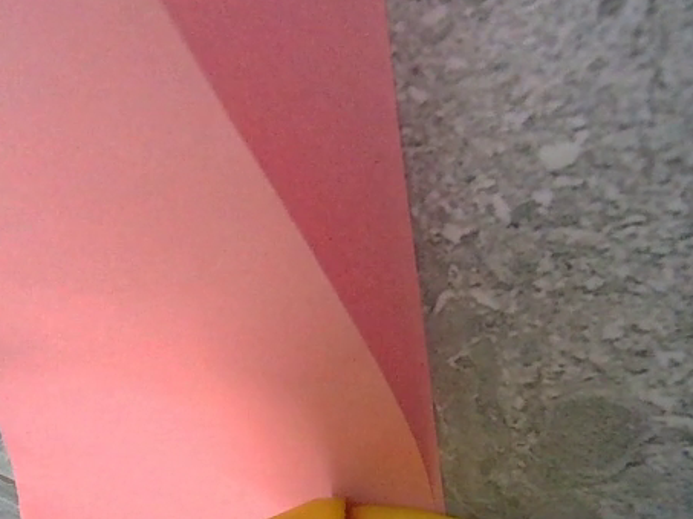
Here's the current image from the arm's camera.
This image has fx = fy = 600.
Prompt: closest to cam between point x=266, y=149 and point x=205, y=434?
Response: point x=266, y=149

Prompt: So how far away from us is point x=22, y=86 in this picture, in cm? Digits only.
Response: 8.8

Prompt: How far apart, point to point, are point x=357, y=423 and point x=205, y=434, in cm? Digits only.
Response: 3.0

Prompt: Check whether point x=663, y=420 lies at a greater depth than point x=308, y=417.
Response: Nope.

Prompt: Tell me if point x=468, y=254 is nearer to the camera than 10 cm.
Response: Yep.

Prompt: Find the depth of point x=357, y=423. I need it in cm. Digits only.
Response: 8.1

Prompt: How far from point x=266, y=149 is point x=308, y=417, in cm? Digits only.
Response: 3.8

